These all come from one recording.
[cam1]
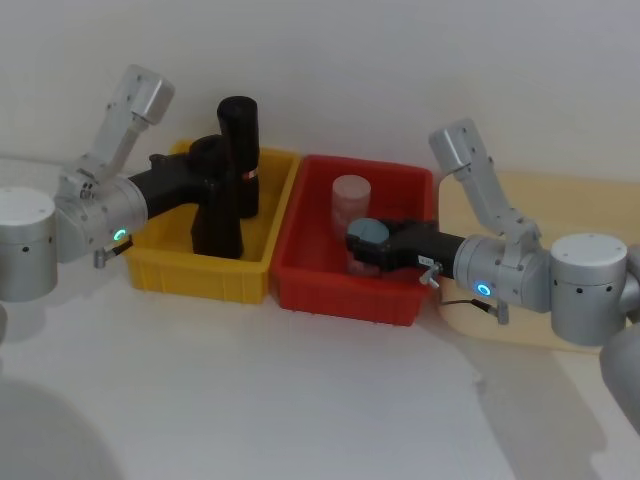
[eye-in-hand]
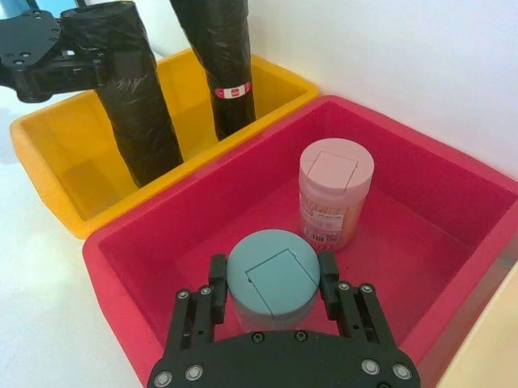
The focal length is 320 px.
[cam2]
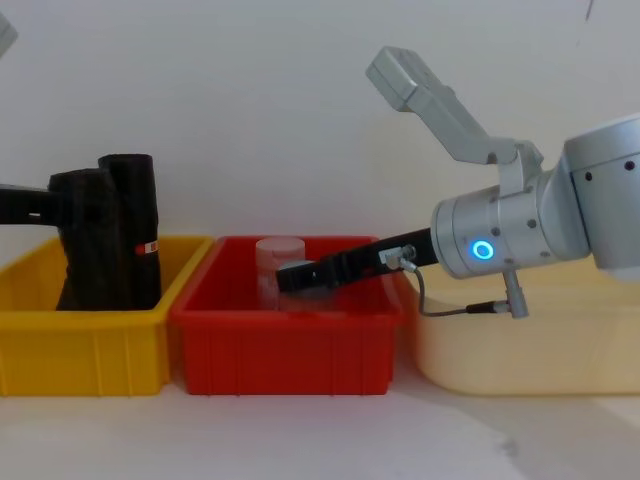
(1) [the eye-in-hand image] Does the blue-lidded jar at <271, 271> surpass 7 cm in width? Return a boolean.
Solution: False
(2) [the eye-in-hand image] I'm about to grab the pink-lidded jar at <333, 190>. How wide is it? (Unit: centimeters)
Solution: 4.6 cm.
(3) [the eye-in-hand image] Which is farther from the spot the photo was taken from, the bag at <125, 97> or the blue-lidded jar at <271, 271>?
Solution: The bag.
